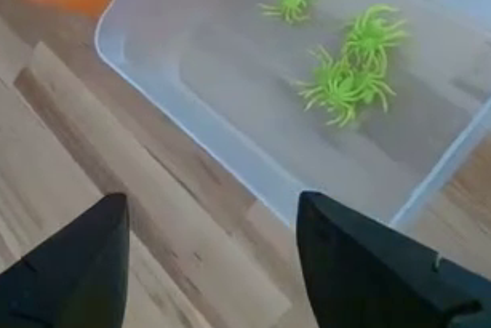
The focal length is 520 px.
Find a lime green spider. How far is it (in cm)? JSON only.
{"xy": [330, 93], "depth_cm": 27.3}
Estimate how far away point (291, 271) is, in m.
0.267
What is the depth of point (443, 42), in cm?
24.9
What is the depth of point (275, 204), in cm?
27.8
